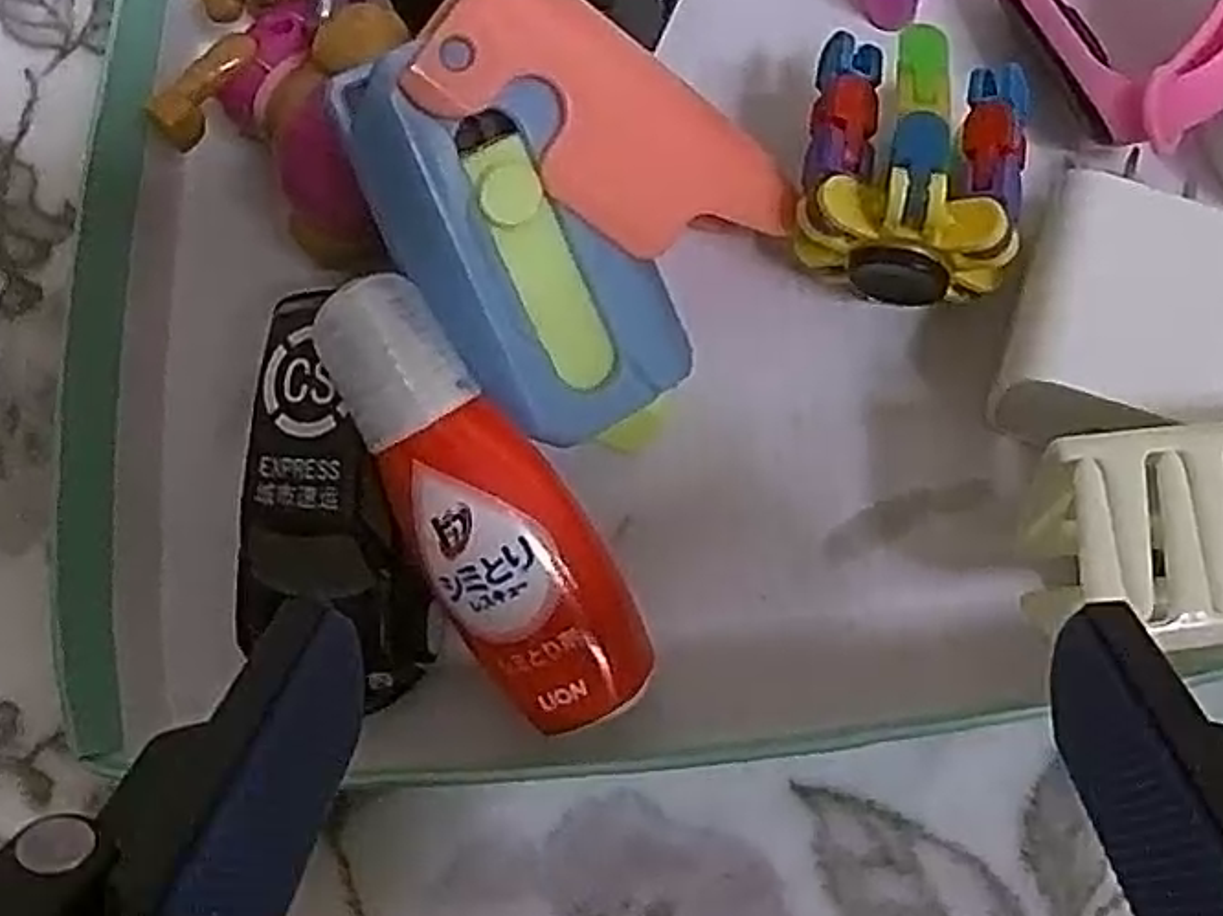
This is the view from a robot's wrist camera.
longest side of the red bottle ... 3.0 in
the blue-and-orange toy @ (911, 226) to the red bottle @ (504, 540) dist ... 3.0 in
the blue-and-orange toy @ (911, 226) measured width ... 1.4 in
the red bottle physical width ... 1.0 in
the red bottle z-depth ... 6.2 in
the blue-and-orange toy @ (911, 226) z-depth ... 6.7 in
